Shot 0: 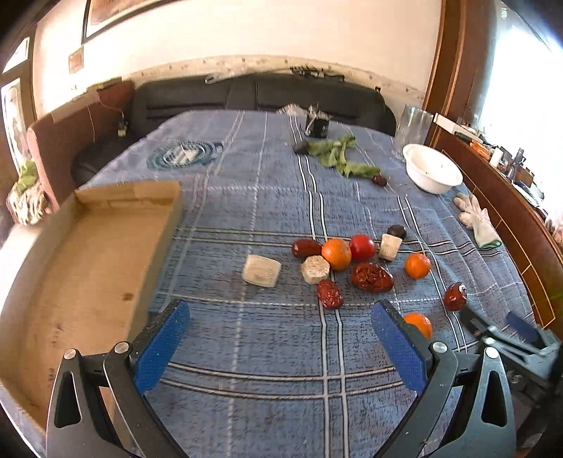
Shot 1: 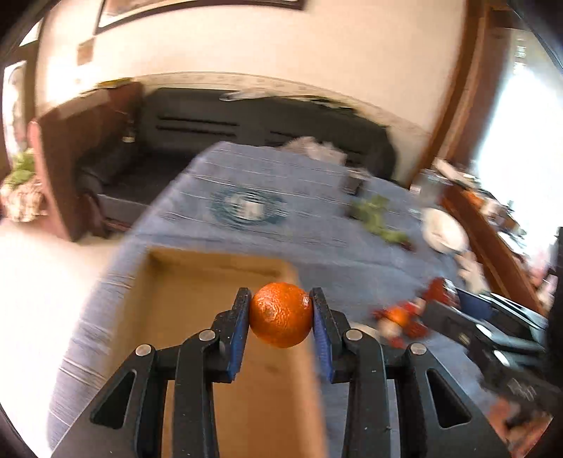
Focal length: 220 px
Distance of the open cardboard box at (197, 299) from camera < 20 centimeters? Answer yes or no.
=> No
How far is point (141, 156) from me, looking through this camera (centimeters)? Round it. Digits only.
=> 117
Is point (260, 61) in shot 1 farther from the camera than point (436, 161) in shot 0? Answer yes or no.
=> Yes
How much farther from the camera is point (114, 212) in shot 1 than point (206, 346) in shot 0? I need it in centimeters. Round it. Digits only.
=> 80
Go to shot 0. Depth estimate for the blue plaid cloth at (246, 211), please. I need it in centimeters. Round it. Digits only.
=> 27
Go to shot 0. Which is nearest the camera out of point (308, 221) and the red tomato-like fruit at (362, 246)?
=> red tomato-like fruit at (362, 246)
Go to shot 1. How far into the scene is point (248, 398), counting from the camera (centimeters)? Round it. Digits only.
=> 18
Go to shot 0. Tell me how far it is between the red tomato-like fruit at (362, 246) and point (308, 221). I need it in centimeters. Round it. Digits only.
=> 8
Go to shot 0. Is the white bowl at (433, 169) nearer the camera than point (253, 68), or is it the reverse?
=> white bowl at (433, 169)
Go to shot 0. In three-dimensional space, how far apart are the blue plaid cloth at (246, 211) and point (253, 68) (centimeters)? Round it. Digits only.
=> 139
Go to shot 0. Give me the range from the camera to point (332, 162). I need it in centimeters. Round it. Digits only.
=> 38
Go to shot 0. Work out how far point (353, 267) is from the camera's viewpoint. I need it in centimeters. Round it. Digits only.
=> 22
